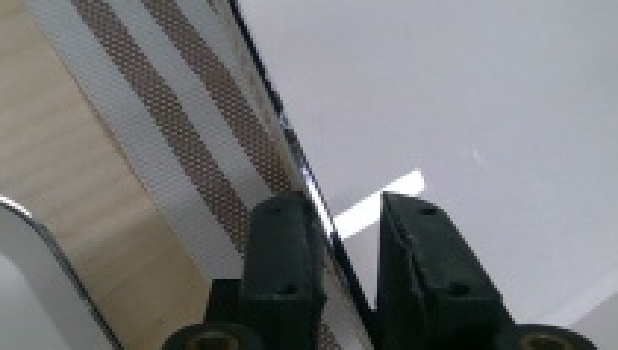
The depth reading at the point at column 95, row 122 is 20 cm.
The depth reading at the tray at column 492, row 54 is 16 cm.
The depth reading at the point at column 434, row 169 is 14 cm.
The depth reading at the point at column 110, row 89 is 21 cm.
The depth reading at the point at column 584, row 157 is 17 cm.
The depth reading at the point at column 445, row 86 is 15 cm.
